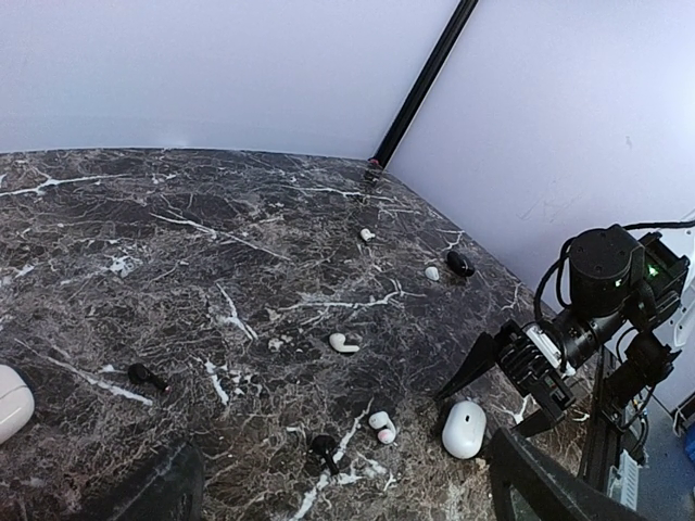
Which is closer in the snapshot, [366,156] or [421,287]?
[421,287]

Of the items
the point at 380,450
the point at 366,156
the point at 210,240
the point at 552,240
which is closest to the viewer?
the point at 380,450

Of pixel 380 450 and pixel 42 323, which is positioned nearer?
pixel 42 323

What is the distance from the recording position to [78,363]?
8.34 inches

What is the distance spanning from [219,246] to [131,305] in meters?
0.13

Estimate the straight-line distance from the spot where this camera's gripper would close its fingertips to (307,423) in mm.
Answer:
189

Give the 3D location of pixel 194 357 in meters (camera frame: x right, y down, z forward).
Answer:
(-0.111, 0.074, 0.267)

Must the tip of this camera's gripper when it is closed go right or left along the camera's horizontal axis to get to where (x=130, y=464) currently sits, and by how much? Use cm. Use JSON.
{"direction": "left", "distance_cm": 12.9}

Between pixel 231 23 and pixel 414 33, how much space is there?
461 mm

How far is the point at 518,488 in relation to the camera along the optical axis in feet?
0.25

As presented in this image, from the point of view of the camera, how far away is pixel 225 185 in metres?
0.50

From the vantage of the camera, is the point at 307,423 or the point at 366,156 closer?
the point at 307,423

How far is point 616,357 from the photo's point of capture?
0.66 meters

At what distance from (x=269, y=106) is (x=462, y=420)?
0.59 meters

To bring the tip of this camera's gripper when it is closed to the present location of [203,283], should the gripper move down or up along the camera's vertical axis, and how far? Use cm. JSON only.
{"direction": "up", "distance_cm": 3.4}

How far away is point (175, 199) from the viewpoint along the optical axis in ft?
1.37

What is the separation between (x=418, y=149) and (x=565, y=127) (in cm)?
38.5

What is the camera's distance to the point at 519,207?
0.79 metres

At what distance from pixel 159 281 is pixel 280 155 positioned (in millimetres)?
433

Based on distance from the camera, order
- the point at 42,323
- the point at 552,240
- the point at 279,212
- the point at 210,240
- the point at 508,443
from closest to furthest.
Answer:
the point at 508,443 < the point at 42,323 < the point at 210,240 < the point at 279,212 < the point at 552,240

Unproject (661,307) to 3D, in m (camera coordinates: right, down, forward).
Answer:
(0.310, 0.044, 0.261)

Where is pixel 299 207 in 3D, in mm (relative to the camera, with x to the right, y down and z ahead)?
(-57, -79, 539)

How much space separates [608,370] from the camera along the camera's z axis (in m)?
0.58

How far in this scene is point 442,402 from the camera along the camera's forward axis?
34.6 cm

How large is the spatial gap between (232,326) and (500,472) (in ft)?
0.86

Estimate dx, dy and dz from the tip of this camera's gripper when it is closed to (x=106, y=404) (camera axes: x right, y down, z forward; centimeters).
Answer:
(-15.6, 4.0, 10.9)

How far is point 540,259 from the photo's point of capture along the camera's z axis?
0.77m
